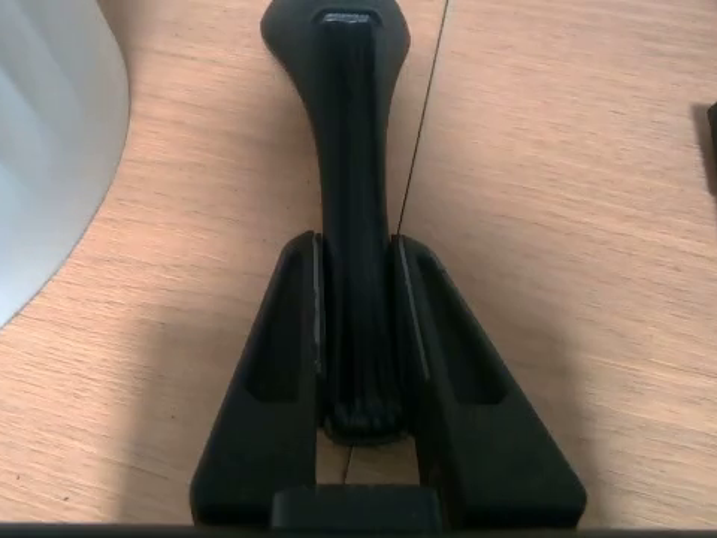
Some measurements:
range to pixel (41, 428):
4.6 inches
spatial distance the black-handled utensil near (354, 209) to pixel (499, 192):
2.3 inches
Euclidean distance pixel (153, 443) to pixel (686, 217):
6.7 inches
